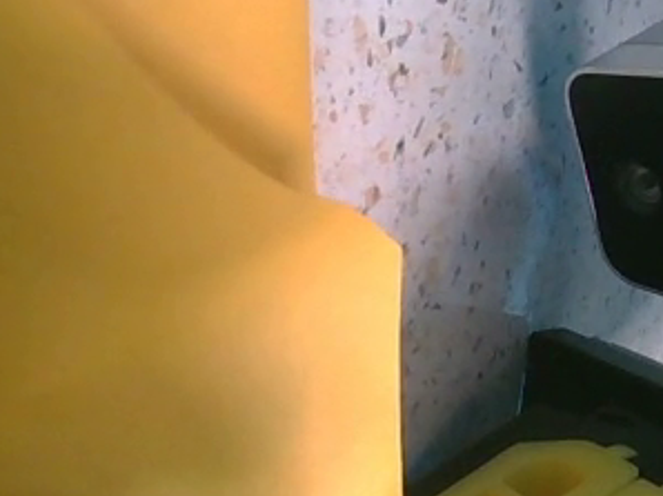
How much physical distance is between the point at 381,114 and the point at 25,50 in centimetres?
6.1

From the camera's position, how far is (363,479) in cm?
10.5

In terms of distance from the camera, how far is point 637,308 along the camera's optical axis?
0.254m

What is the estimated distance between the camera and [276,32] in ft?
0.309

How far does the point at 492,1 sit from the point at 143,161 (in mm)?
82

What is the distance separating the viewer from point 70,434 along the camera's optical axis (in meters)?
0.078

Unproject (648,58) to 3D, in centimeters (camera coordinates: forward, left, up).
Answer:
(13.6, -4.8, 2.8)

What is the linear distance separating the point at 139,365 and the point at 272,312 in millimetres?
15

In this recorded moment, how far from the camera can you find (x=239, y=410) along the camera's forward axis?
88mm

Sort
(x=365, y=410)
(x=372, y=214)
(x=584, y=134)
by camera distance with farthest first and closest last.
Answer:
(x=584, y=134), (x=372, y=214), (x=365, y=410)

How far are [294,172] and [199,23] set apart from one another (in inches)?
0.88

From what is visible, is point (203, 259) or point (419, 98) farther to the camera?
point (419, 98)

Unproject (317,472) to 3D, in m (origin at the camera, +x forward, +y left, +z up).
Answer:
(0.099, 0.002, -0.026)

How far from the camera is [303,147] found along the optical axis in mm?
103

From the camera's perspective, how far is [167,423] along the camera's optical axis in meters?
0.084

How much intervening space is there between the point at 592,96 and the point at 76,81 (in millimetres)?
96

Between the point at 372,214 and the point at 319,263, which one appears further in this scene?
the point at 372,214

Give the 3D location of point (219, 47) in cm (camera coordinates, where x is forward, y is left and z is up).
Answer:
(8.8, 1.1, 2.0)

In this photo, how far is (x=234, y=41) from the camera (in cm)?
8.9

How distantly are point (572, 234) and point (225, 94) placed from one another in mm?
124

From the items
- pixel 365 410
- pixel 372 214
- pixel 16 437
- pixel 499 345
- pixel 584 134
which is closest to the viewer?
pixel 16 437

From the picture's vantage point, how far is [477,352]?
0.541 ft

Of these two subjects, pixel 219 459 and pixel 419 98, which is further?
pixel 419 98
